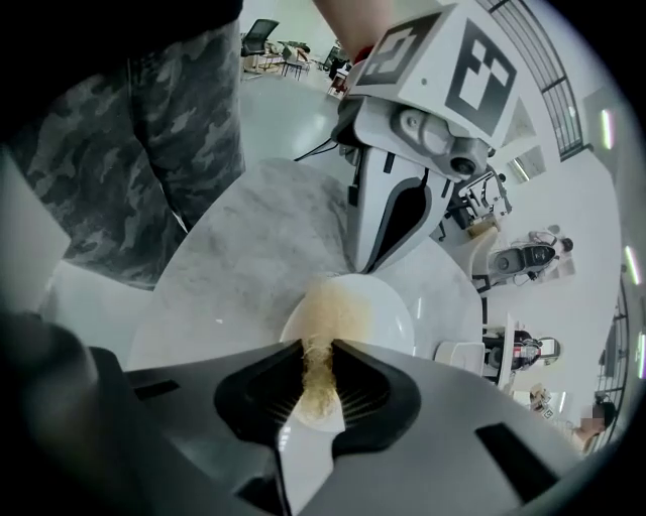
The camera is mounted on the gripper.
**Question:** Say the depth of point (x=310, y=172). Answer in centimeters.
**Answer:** approx. 19.3 cm

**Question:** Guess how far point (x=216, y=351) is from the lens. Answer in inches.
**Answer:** approx. 3.8 in

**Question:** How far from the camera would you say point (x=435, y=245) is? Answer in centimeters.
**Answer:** approx. 25.9 cm

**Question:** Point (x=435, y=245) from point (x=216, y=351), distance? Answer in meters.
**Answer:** approx. 0.361 m

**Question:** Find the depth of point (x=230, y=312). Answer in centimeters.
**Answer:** approx. 11.0 cm

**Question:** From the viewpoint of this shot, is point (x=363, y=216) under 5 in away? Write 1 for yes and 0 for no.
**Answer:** 1

